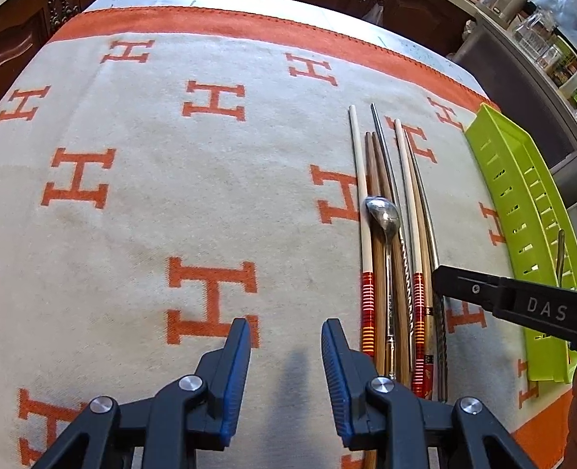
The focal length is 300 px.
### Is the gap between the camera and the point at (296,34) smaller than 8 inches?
no

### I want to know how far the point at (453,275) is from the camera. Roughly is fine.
about 6 inches

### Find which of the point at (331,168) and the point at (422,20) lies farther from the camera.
the point at (422,20)

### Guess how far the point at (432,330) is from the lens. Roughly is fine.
about 7 inches

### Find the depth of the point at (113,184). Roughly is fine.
about 6 inches

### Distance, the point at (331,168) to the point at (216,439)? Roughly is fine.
about 7 inches

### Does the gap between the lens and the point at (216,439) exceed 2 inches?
yes

